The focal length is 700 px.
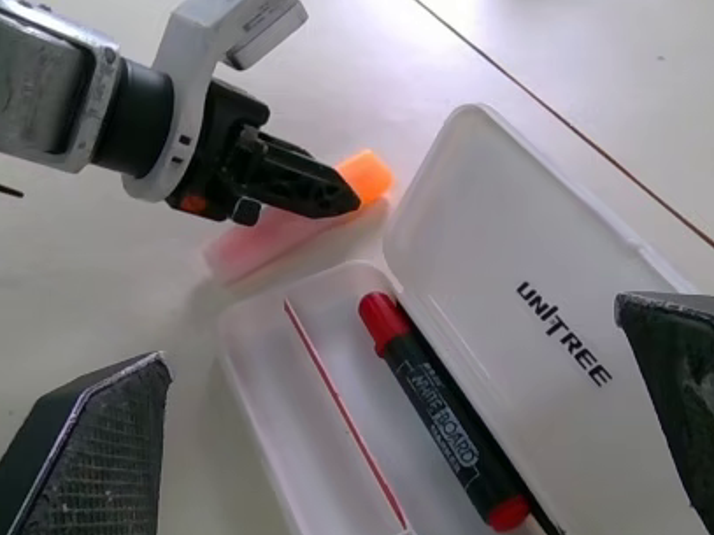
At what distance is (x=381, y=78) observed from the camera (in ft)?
1.563

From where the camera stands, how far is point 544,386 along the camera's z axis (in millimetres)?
265

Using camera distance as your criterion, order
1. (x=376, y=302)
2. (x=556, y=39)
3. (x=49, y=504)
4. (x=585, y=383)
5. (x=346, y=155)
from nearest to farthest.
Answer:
(x=49, y=504)
(x=585, y=383)
(x=376, y=302)
(x=346, y=155)
(x=556, y=39)

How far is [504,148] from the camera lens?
29.4 centimetres

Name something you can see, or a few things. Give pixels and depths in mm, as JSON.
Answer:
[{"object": "red marker", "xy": [442, 414], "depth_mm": 278}]

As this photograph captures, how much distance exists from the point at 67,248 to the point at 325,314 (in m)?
0.148

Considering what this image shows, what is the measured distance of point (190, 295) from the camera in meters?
0.345

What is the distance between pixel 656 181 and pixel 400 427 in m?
0.224

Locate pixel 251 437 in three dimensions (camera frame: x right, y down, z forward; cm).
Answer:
(-4.5, 7.3, 28.9)

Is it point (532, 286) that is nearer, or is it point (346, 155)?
point (532, 286)

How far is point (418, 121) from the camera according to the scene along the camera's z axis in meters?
0.443

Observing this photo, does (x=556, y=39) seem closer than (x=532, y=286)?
No

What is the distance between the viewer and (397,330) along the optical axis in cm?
30.8

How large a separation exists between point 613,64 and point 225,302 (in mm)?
323

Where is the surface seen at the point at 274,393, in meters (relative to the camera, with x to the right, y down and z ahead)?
(-0.037, 0.056, 0.304)

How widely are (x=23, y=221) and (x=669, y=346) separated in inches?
14.63

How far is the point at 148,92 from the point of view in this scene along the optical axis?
278 millimetres

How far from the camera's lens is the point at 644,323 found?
97 mm
